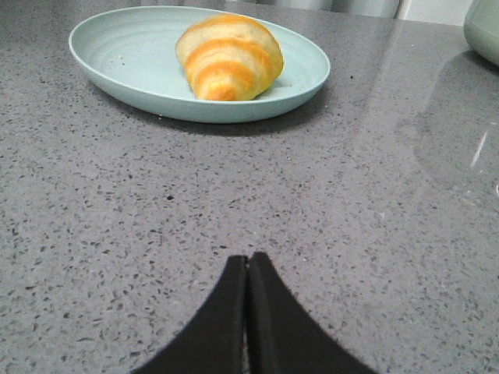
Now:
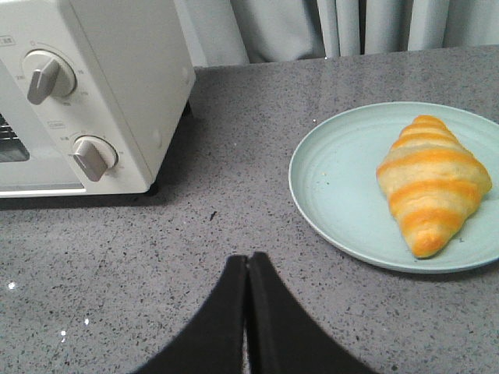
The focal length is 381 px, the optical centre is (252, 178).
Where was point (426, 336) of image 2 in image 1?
[211, 173]
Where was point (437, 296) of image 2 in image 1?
[226, 145]
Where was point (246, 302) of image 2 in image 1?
on the gripper
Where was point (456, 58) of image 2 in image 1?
[264, 11]
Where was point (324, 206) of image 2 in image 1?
[114, 76]
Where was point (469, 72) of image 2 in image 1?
[274, 20]
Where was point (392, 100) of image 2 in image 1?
hidden
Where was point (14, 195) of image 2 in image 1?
out of view
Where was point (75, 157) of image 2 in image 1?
out of view
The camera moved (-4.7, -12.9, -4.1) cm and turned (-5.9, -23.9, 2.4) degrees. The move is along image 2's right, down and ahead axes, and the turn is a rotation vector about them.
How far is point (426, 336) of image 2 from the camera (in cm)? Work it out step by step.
Same point in image 1: (211, 173)
Lens distortion: small
Without the rotation = (211, 173) rotated by (5.9, 23.9, -2.4) degrees = (373, 130)
Shift in y = 130 - 336 = -206 px
Pixels from centre = 130 - 178 = -48 px
Depth = (focal length * move down - pixels from centre * move ahead) / shift = (381 * (-12.9) - (-48) * (-4.1)) / (-206) = (-4914.9 - 196.8) / (-206) = -5111.7 / (-206) = 24.8 cm
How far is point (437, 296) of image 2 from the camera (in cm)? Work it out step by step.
Same point in image 1: (226, 145)
Lens distortion: small
Without the rotation = (226, 145) rotated by (5.9, 23.9, -2.4) degrees = (389, 99)
Shift in y = 99 - 296 = -197 px
Pixels from centre = 99 - 178 = -79 px
Depth = (focal length * move down - pixels from centre * move ahead) / shift = (381 * (-12.9) - (-79) * (-4.1)) / (-197) = (-4914.9 - 323.9) / (-197) = -5238.8 / (-197) = 26.6 cm
